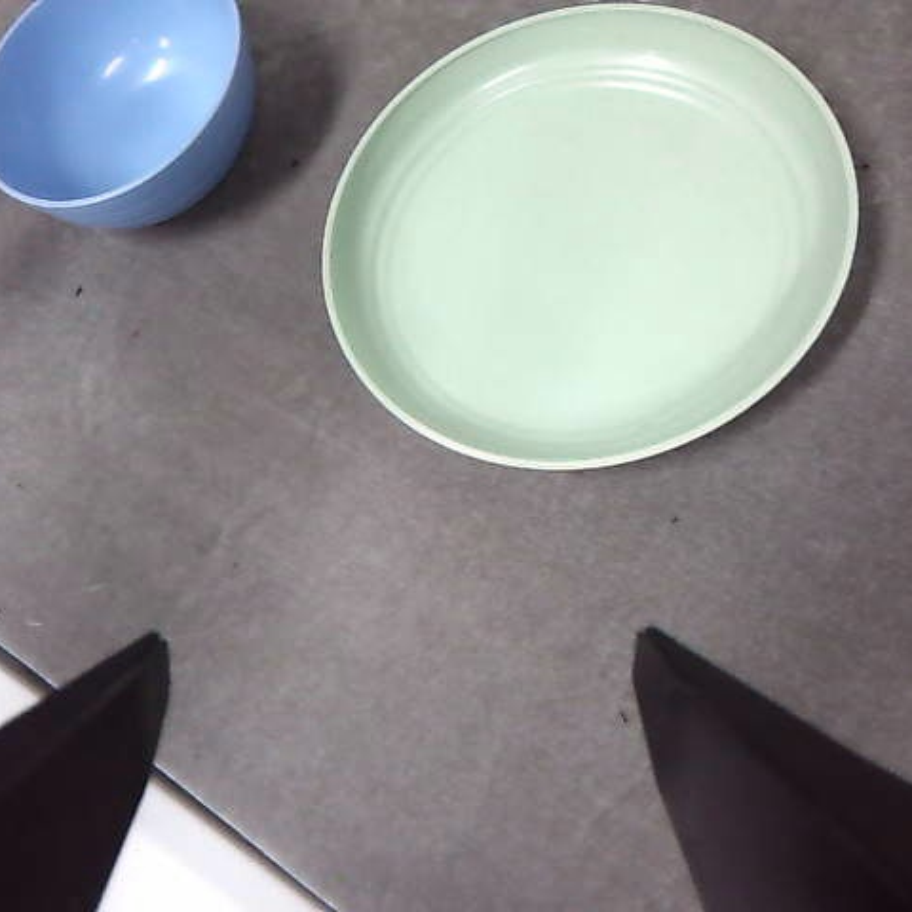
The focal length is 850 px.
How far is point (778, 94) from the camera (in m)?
0.332
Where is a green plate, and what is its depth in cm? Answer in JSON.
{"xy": [595, 223], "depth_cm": 35.6}
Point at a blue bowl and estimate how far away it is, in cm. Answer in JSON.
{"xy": [113, 105], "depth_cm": 43.8}
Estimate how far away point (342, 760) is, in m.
0.316
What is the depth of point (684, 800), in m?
0.105
